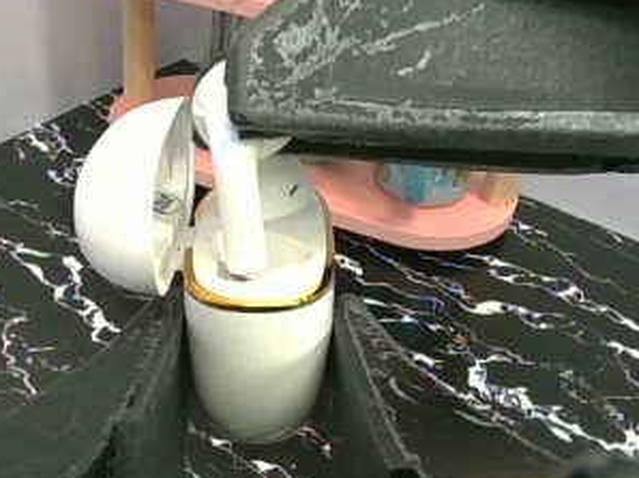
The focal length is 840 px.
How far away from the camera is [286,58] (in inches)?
4.29

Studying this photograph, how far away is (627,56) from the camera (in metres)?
0.127

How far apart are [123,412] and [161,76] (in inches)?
35.15

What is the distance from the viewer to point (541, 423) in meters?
0.587

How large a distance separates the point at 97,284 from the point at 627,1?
57.0cm

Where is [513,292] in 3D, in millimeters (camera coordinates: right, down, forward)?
(158, 43, 699)

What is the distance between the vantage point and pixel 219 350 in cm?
12.1

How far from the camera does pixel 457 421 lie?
0.299 ft

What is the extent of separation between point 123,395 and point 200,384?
0.111ft

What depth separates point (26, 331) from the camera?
1.955 feet

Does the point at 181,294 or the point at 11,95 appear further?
the point at 11,95

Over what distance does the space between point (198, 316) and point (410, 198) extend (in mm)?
587

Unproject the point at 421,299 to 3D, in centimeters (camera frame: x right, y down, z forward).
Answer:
(8.0, 4.8, 68.0)

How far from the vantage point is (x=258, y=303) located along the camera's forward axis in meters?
0.117

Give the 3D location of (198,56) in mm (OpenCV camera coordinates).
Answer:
(-148, -222, 1003)

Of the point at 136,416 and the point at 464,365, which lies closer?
the point at 136,416

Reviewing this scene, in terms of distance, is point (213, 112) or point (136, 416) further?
point (213, 112)

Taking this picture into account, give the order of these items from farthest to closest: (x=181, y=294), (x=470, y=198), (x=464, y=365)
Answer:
1. (x=470, y=198)
2. (x=464, y=365)
3. (x=181, y=294)

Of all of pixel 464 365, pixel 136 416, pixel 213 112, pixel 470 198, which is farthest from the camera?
pixel 470 198

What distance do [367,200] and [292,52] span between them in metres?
0.621

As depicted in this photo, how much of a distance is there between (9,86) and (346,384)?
0.751 m

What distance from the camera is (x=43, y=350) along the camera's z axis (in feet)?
1.912

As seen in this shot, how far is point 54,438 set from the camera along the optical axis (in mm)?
82
